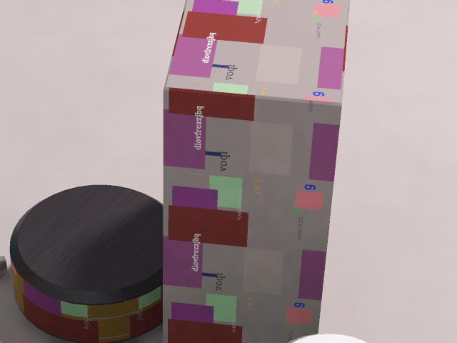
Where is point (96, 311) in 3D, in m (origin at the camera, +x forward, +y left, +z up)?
(0.640, 0.062, -0.065)

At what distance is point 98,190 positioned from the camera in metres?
0.693

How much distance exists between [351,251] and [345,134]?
9.9 cm

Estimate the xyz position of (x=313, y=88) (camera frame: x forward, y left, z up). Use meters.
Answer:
(0.481, -0.030, 0.029)

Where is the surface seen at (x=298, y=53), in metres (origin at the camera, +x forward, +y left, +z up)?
(0.498, -0.025, 0.043)

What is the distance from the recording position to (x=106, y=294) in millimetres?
638

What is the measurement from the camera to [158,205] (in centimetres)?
68.6

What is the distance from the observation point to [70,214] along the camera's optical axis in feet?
2.226

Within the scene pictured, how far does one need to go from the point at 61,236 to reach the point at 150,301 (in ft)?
0.183

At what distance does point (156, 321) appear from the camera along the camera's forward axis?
0.662 meters

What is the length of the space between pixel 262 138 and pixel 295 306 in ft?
0.273

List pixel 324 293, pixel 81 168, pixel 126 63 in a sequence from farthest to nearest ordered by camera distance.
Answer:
pixel 126 63, pixel 81 168, pixel 324 293

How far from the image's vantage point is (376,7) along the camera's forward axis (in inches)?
35.35

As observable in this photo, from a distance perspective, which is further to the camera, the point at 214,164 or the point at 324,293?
the point at 324,293

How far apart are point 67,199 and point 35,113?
12.4cm

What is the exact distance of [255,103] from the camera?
478 millimetres

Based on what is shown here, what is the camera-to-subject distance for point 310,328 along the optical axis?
0.545 metres

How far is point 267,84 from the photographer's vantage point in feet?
1.582

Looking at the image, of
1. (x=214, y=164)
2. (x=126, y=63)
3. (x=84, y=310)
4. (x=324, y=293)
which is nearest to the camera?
(x=214, y=164)

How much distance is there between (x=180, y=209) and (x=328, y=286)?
19.9cm

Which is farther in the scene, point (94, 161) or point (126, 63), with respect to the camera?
point (126, 63)

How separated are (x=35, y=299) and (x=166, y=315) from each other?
0.120m

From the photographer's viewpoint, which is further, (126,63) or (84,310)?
(126,63)
